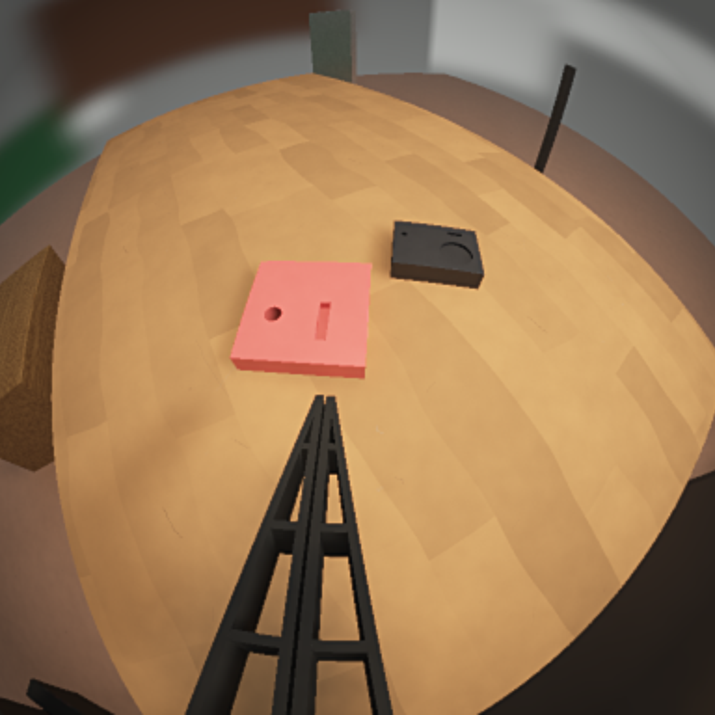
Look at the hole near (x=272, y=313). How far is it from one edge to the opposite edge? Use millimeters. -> 14 millimetres.
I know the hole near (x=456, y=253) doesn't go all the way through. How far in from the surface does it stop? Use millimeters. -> 4 millimetres.
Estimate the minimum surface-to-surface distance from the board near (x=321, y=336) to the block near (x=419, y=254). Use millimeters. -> 18 millimetres.
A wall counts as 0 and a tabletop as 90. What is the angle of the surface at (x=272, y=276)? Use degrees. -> 90°.
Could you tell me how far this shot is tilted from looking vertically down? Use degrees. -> 30°.
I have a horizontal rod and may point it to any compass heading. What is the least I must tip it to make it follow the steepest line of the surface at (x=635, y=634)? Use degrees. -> 90°.
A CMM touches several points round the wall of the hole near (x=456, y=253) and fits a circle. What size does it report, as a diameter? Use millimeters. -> 32 millimetres.
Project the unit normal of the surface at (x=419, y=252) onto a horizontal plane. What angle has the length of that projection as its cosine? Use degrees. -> 90°.
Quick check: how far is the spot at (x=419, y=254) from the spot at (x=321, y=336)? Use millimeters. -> 118 millimetres.
